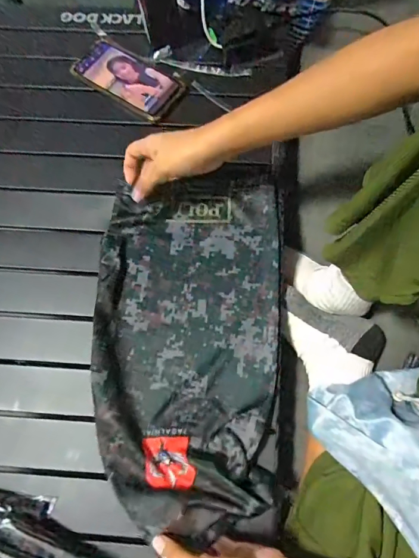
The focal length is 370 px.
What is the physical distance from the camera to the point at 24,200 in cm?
53.1

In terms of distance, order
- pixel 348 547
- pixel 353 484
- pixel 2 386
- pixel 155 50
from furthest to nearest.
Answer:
pixel 155 50
pixel 2 386
pixel 353 484
pixel 348 547

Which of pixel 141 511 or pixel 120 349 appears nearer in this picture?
pixel 141 511

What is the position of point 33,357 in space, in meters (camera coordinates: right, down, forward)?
(-0.213, 0.095, 0.458)

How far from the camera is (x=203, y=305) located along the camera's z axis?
18.40 inches

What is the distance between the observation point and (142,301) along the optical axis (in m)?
0.472

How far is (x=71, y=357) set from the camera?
454 mm

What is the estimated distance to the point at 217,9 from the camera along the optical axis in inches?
25.03

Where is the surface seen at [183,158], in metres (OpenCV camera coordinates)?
(-0.028, -0.133, 0.418)

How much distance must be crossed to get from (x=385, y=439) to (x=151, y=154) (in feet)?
1.368

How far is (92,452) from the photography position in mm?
414

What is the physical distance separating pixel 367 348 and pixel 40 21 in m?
1.137

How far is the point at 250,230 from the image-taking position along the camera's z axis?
1.634 feet

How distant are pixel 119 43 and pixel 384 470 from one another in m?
0.705

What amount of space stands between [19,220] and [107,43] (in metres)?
0.315

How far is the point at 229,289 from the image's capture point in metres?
0.472

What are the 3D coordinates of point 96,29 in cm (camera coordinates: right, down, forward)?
(-18.1, -40.2, 62.6)

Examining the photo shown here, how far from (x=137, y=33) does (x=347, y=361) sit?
603 millimetres

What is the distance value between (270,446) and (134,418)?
0.513 ft

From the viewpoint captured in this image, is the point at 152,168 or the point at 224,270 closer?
the point at 152,168

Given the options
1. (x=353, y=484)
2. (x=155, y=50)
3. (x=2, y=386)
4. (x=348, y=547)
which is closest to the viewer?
(x=348, y=547)

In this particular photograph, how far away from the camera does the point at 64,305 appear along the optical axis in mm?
480
